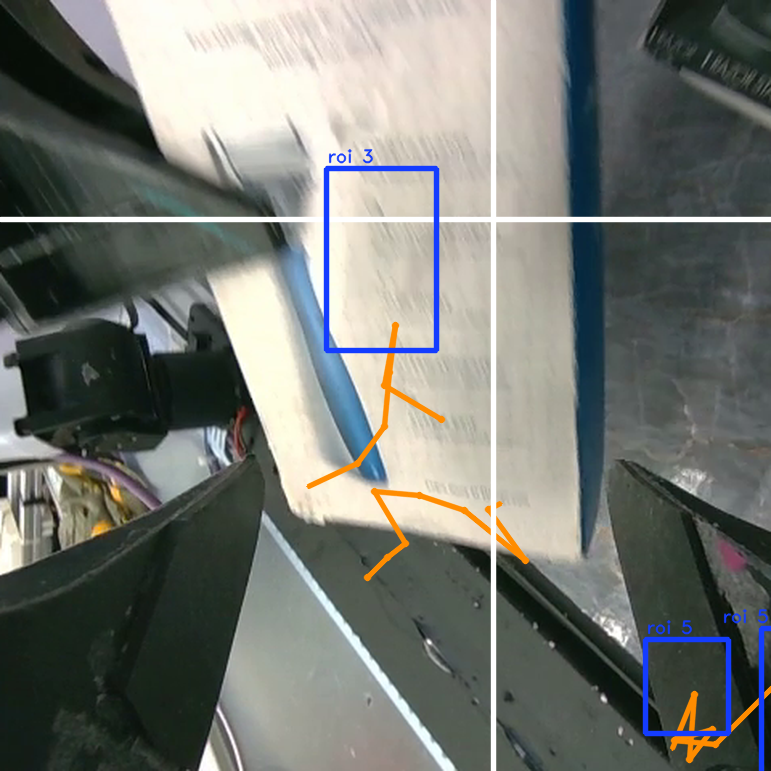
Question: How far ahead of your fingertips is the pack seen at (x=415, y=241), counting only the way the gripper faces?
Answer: 53 mm

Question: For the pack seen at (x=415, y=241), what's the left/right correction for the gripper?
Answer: left: 5 mm

